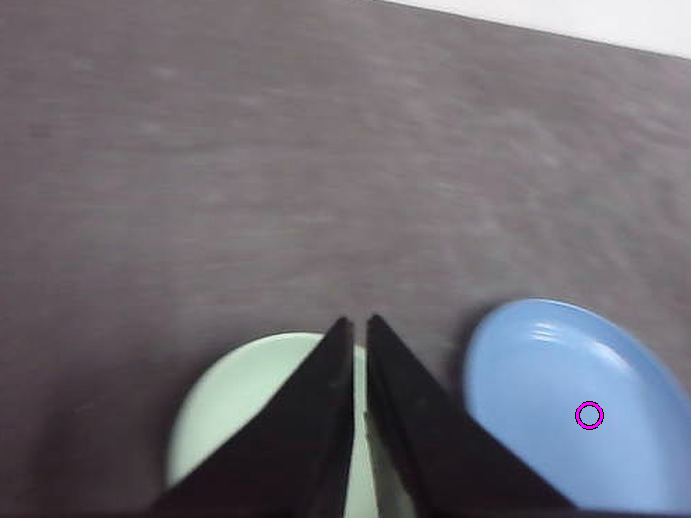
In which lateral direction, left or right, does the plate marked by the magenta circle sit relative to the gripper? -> right
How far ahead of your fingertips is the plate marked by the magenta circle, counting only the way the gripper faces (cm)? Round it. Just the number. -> 27
